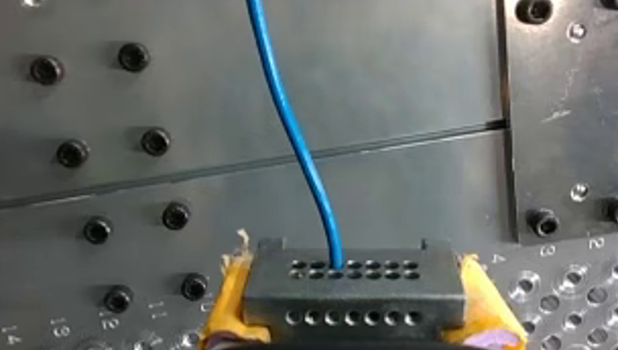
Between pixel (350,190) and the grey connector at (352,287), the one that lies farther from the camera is pixel (350,190).
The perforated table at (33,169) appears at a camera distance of 0.233 m.
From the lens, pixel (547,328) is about 0.254 m away.
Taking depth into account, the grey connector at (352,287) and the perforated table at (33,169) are 0.164 m apart.
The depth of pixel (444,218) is 0.239 m.
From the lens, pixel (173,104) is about 0.225 m away.
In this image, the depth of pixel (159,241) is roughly 0.241 m.
